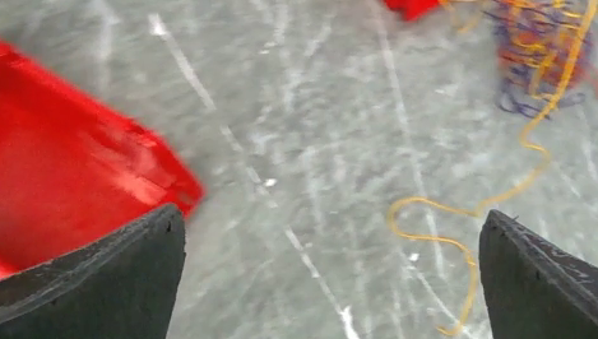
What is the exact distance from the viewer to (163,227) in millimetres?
136

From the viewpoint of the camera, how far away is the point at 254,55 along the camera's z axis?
19.57 inches

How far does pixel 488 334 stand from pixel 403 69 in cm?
26.3

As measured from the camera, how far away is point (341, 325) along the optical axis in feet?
1.47

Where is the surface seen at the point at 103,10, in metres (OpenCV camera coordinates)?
(-0.161, -0.132, 0.471)

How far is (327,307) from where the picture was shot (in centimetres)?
44.9

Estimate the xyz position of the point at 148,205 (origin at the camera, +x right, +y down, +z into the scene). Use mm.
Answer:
(-113, 27, 432)

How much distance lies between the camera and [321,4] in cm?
53.4

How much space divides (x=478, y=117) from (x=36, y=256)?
409 millimetres

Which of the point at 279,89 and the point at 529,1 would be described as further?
the point at 529,1

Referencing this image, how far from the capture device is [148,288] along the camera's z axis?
127 mm

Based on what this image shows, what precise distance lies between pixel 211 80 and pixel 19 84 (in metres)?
0.15

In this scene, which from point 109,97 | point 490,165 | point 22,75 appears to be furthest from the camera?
point 490,165

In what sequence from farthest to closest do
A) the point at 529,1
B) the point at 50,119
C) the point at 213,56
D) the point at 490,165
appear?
the point at 529,1 > the point at 490,165 > the point at 213,56 > the point at 50,119

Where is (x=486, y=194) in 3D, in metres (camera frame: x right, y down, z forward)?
(0.184, 0.024, 0.523)

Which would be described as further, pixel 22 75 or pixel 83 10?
pixel 83 10

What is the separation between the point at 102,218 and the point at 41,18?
0.17 metres

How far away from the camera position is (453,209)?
1.666 feet

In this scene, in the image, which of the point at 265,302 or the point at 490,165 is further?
the point at 490,165

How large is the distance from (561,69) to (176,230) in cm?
57.8

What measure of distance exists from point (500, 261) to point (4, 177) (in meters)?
0.38

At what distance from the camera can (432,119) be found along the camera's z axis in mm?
531

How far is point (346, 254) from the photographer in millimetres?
466
